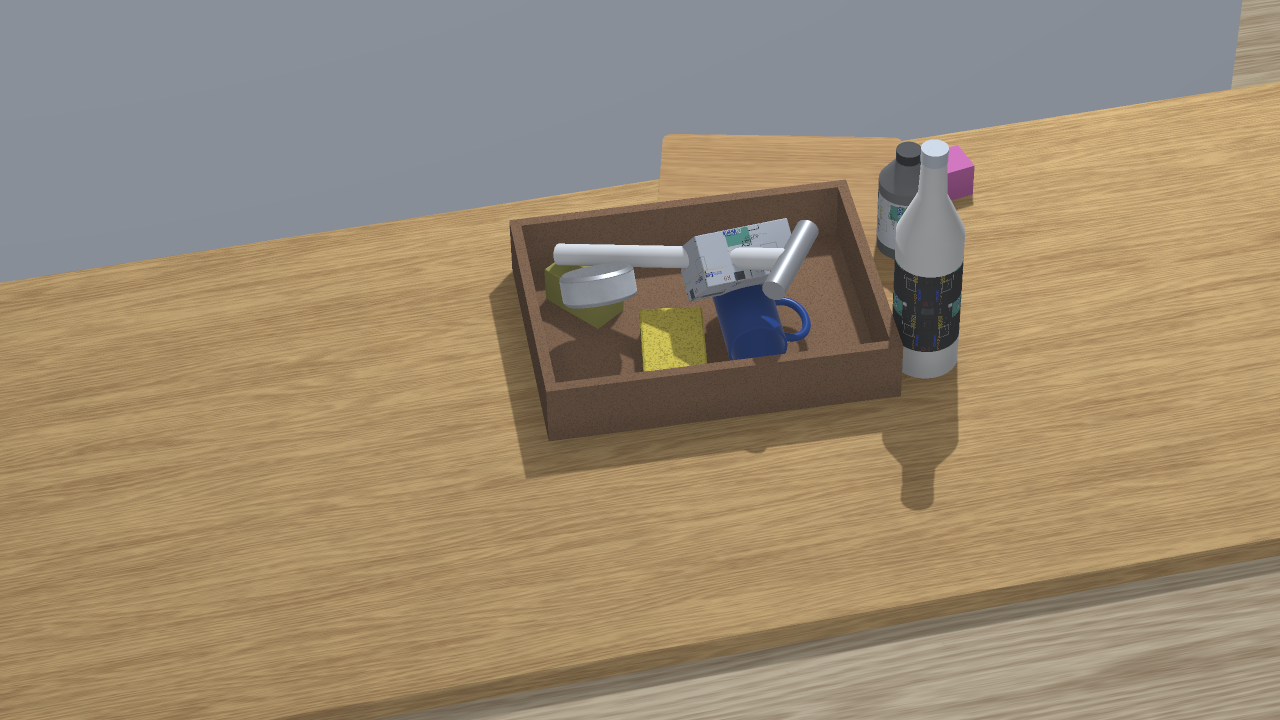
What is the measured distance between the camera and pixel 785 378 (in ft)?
11.645

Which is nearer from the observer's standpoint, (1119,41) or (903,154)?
(903,154)

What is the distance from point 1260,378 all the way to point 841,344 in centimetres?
47.4

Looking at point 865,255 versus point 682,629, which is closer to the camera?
point 682,629

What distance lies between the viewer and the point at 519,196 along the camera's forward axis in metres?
4.335

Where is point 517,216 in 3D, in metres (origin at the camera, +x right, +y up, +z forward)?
(-0.147, 0.173, 3.850)

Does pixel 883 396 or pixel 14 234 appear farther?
pixel 14 234

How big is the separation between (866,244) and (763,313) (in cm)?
16.4

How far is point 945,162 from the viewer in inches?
135.63

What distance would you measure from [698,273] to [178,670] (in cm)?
73.8

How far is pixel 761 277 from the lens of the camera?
3597 millimetres

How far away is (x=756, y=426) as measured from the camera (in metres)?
3.568

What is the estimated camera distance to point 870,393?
3586mm

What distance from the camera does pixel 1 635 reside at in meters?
3.353

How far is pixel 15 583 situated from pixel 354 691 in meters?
0.405

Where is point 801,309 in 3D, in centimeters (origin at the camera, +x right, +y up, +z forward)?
(18.5, 5.8, 365.9)

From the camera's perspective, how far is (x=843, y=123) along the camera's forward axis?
14.363 ft

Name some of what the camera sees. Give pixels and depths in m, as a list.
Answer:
- hammer (678, 257): 3.612 m
- box (717, 263): 3.576 m
